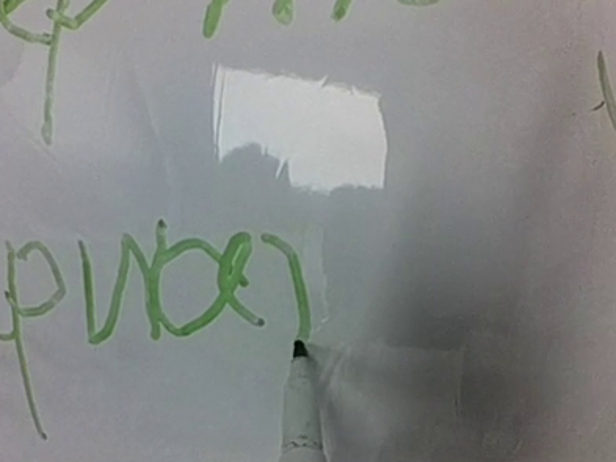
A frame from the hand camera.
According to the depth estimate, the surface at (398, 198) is 11.8 cm from the camera.
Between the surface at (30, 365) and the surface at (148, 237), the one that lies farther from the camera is the surface at (30, 365).
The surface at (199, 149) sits 12.4 cm from the camera.
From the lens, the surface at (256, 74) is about 11.7 cm away.
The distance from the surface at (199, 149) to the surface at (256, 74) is 2.2 cm.
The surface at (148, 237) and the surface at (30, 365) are 6.9 cm apart.
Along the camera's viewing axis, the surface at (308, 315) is 13.1 cm out.
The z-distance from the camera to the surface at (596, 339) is 11.7 cm.
